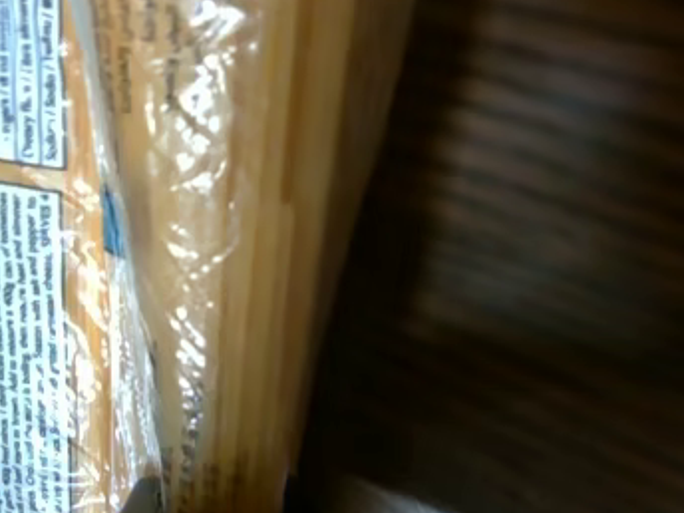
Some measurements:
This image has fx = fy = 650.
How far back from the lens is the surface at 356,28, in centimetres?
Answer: 7.3 cm
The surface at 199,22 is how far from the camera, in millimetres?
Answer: 68 mm
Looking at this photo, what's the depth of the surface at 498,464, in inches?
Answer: 3.7 in
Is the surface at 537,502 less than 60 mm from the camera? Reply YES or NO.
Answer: NO
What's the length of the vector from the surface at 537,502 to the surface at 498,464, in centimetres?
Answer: 0.7 cm
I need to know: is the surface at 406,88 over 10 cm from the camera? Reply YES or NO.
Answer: NO
